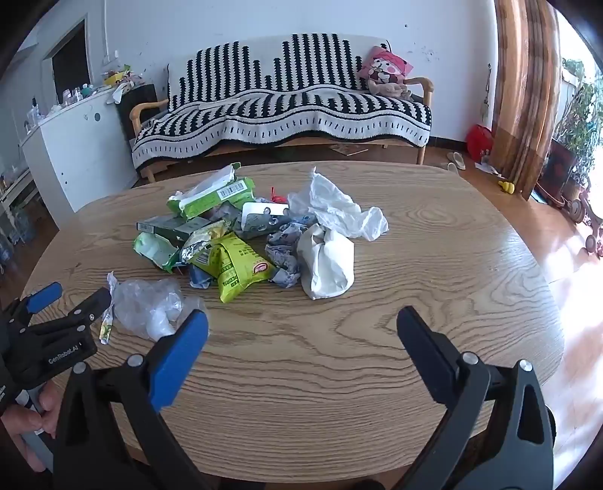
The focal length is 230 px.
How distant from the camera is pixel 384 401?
16.4 cm

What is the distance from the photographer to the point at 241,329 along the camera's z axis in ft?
0.743

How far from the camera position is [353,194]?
1.282ft

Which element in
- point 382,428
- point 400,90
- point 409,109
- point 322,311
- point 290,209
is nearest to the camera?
point 382,428

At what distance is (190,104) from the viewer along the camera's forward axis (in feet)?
4.020

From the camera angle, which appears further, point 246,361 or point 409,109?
point 409,109

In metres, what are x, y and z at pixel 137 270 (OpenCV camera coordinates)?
(-0.253, 0.036, 0.289)

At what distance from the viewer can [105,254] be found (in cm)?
31.9

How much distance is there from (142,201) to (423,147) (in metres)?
1.308

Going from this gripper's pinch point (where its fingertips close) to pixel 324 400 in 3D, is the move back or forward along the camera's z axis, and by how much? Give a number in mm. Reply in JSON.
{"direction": "forward", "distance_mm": 42}

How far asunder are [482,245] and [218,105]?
1287mm

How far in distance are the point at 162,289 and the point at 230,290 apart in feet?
0.293

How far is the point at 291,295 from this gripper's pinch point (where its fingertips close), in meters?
0.127

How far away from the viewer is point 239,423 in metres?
0.156

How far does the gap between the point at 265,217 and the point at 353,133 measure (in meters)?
0.917

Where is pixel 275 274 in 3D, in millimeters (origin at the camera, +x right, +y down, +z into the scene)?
(-30, 31, 256)

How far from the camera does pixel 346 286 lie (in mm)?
247

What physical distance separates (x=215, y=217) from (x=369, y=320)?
0.243m

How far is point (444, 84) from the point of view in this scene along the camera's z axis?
132.7cm

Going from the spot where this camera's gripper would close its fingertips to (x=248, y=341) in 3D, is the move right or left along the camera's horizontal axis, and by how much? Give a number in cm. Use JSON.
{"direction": "left", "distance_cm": 5.6}

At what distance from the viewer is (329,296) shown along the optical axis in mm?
242

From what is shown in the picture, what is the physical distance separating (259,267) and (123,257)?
26.6 centimetres

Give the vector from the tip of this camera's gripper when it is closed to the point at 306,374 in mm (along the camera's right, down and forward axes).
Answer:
(3, 81, 61)

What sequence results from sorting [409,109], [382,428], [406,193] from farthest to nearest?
[409,109], [406,193], [382,428]

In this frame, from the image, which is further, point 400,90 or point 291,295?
point 400,90

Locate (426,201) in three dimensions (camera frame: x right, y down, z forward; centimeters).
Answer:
(22.6, -8.3, 37.4)

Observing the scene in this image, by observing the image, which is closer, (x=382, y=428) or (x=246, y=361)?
(x=382, y=428)
